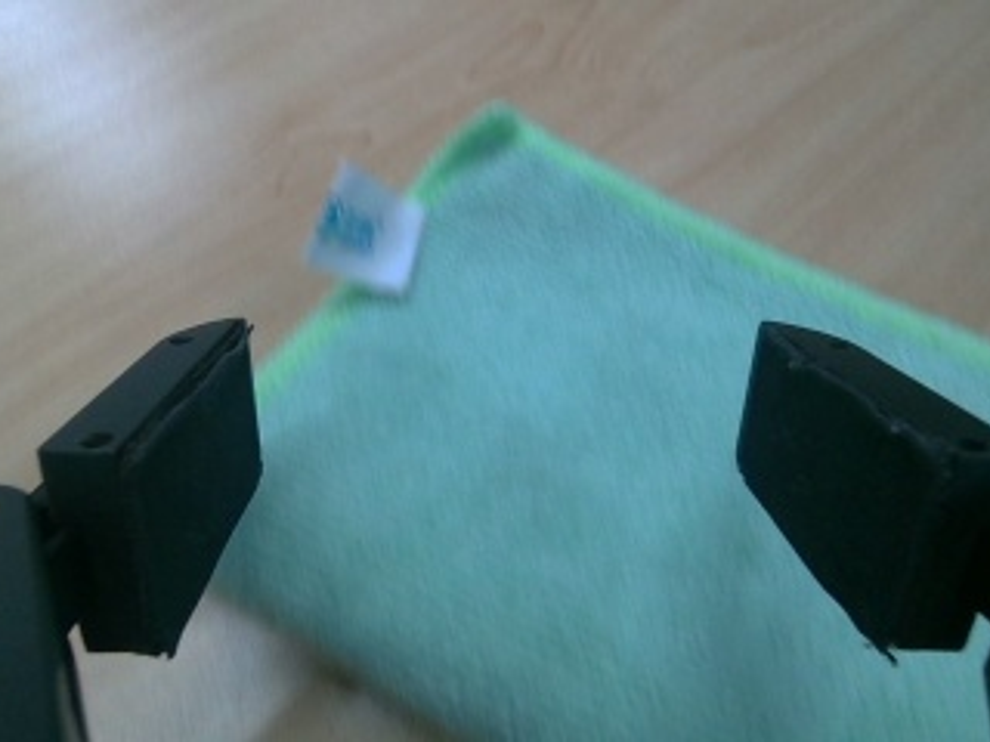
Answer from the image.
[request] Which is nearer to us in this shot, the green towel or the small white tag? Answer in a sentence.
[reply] Of the small white tag and the green towel, the one nearer the lens is the green towel.
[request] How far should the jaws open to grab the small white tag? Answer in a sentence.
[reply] Side to side, the width of the small white tag is about 2.7 cm.
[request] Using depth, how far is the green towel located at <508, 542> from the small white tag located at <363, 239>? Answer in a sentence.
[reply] The actual distance between the green towel located at <508, 542> and the small white tag located at <363, 239> is close to 8.2 cm.
